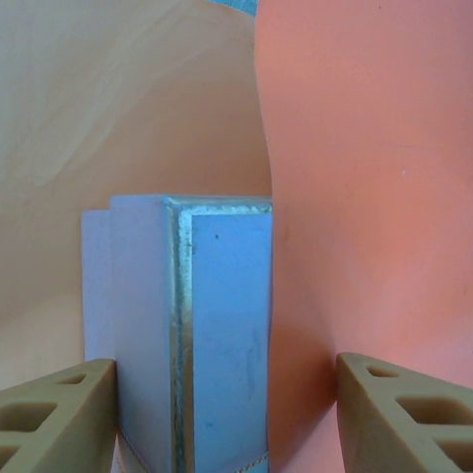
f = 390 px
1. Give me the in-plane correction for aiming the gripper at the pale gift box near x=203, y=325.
Left by 0.00 metres, up by 0.03 metres
